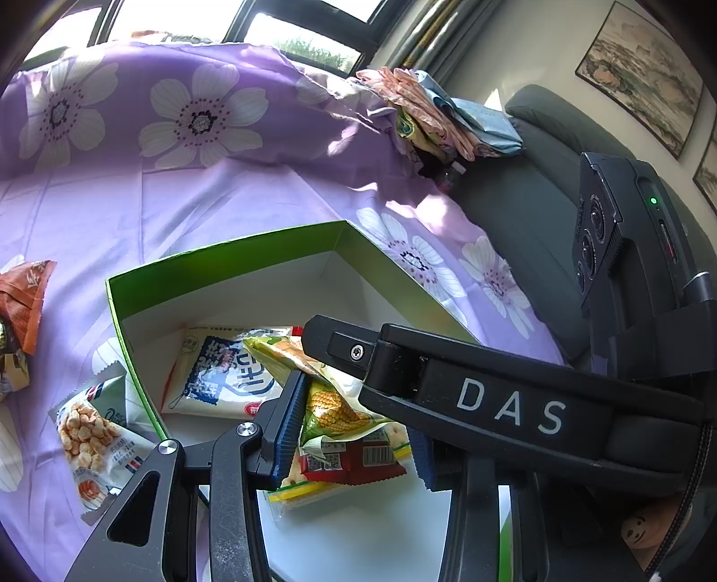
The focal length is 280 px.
Which of these two is further from the camera: the grey sofa near (x=529, y=215), the red packet near (x=354, y=461)? Answer in a sentence.
In this photo, of the grey sofa near (x=529, y=215) and the red packet near (x=354, y=461), the more distant one is the grey sofa.
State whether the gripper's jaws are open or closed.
The gripper's jaws are open, with a gap between them.
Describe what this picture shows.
A wide-angle view shows a black gripper over an open green and white box holding several snack packets, with more packets on the purple floral cloth to the left and a dark grey sofa, a pile of fabric and windows behind.
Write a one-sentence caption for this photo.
A black gripper marked DAS reaches over a green-edged box of snack packets on a purple floral cloth.
Camera-to-green-walled box near (x=233, y=255) range? Answer in a sentence.
Relative to the camera, the green-walled box near (x=233, y=255) sits at a depth of 171 mm.
